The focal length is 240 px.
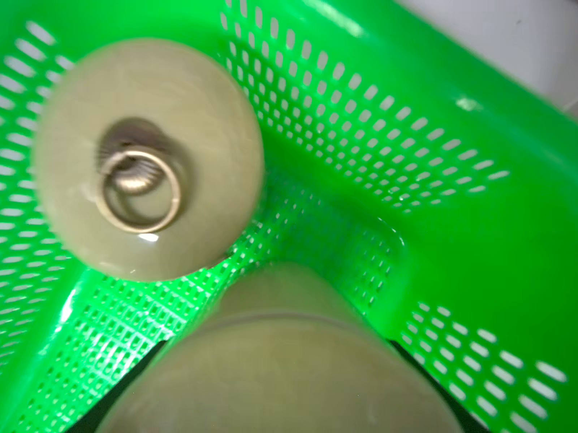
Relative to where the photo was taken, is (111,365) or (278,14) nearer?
(278,14)

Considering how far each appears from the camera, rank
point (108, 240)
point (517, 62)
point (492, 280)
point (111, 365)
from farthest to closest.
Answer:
point (517, 62) → point (111, 365) → point (492, 280) → point (108, 240)

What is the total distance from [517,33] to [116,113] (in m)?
0.266

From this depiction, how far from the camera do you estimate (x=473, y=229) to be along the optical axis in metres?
0.124

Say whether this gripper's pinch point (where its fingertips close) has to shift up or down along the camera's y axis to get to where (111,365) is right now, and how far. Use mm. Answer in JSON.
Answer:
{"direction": "down", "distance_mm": 43}

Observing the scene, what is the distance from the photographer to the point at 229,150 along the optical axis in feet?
0.240

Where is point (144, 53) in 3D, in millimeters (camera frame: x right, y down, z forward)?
(-42, -44, 68)

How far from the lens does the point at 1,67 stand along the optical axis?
83 millimetres

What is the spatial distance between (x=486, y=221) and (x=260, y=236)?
0.391ft

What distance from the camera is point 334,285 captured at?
0.165m

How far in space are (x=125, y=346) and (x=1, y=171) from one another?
11.6 centimetres

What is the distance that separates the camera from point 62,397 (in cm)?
15.3

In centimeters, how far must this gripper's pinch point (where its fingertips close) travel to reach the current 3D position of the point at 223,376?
5.1

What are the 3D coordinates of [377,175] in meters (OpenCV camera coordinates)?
(0.048, -0.021, 0.135)

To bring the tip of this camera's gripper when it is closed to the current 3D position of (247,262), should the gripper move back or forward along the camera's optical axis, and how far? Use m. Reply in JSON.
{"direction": "forward", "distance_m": 0.066}

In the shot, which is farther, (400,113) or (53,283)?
(53,283)

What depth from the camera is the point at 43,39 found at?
89 millimetres

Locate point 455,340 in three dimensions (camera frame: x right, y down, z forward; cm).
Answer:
(8.8, 6.1, 13.5)

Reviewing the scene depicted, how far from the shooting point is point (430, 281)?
0.156 metres

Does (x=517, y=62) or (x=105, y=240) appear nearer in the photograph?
(x=105, y=240)

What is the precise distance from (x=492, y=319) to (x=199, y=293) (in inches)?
6.35

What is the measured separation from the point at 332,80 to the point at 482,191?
0.254 ft

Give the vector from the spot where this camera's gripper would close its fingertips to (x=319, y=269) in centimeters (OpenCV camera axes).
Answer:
(2.5, -1.7, 7.0)

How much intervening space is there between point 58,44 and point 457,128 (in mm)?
159

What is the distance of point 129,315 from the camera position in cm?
15.7

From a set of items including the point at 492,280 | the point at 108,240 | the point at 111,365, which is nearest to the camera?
the point at 108,240

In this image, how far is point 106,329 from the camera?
156 millimetres
